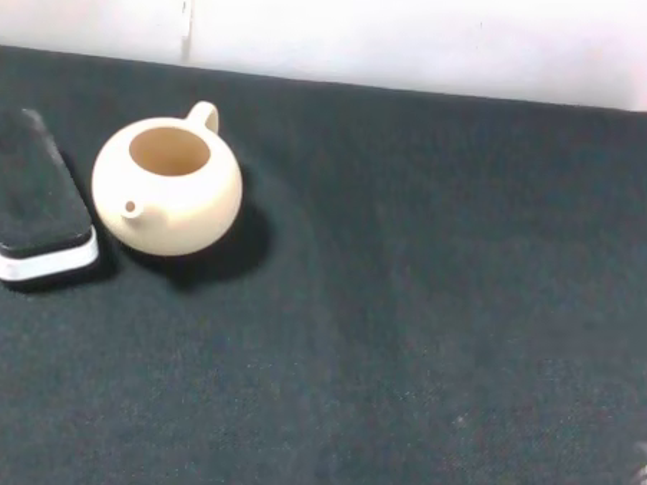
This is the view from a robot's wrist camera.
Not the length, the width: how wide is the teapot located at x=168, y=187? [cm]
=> 8.5
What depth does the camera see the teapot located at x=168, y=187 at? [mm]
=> 466
